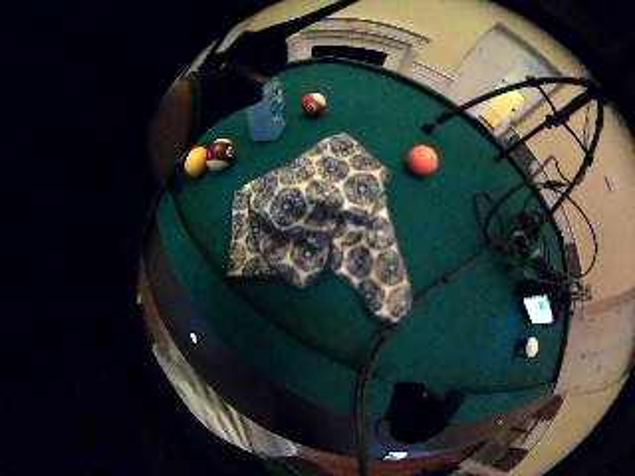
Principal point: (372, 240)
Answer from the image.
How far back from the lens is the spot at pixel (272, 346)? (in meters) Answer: 0.122 m
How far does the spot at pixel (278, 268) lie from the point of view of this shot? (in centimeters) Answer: 16.2 cm
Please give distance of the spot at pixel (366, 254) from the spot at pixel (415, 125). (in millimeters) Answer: 431 mm
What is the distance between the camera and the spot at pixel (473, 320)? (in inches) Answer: 8.3 in
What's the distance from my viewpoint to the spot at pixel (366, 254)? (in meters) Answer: 0.195 m
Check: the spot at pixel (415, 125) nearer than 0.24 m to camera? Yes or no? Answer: No
